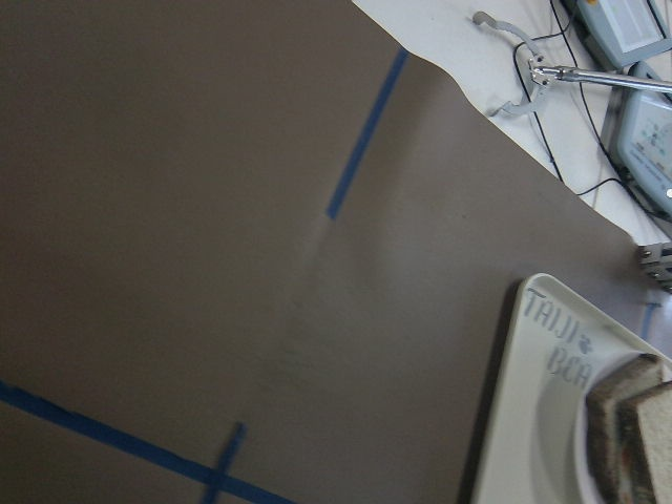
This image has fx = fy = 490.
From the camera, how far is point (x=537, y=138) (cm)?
Close to 68.4 centimetres.
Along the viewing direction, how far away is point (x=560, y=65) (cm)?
The depth is 72.0 centimetres.
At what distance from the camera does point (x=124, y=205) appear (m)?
0.320 metres from the camera.
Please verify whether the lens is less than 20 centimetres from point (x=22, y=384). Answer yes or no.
No
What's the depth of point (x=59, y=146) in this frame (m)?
The depth is 0.308 metres.
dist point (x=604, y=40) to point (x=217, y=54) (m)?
Approximately 0.682 metres.
